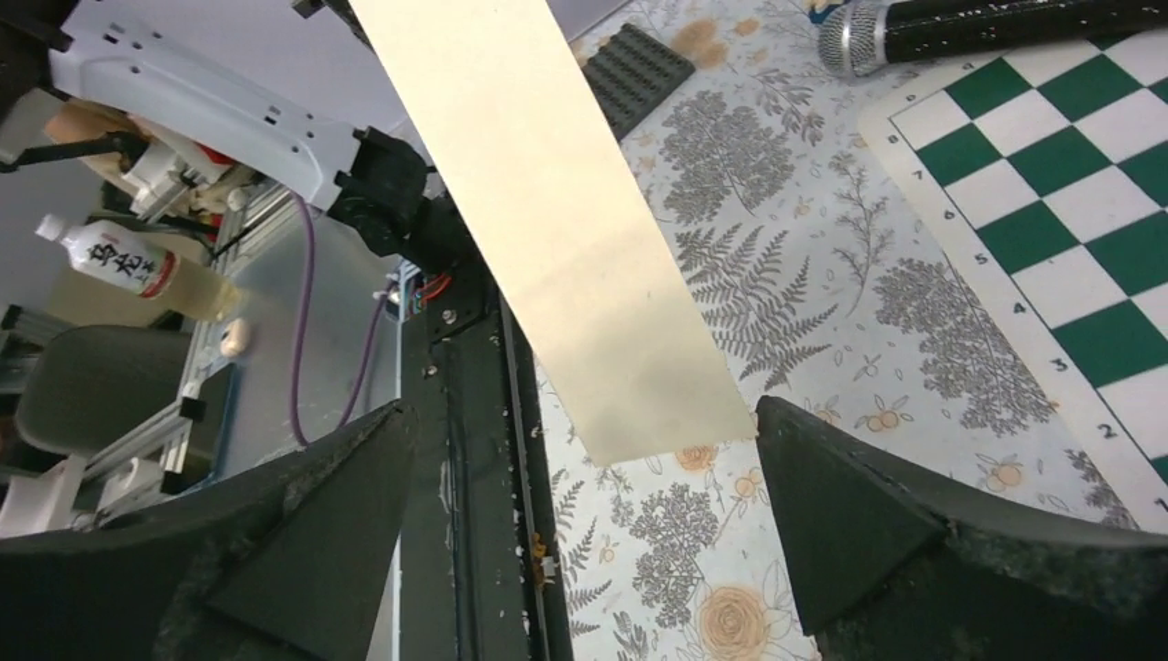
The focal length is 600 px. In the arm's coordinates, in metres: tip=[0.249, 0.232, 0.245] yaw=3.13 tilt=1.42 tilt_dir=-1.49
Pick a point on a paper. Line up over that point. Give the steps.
Paper: at (475, 55)
Spot straight below the gripper: (661, 457)
Gap right in the image ~ -0.014 m
Gap up in the image ~ 0.104 m
Image right, in the arm's axes = (cos(yaw), sin(yaw)) = (cos(3.13), sin(3.13)) = (-1.000, 0.012)
Image up, in the arm's axes = (-sin(yaw), cos(yaw)) = (-0.012, -1.000)
Move = gap right * image right + gap up * image up = -0.014 * (-1.000, 0.012) + 0.104 * (-0.012, -1.000) = (0.013, -0.104) m
Target = tip + move = (0.249, 0.232) + (0.013, -0.104) = (0.262, 0.128) m
Distance to move = sqrt(0.013**2 + (-0.104)**2) = 0.105 m
Lined up already (within 0.02 m)? 0.105 >= 0.02, so no
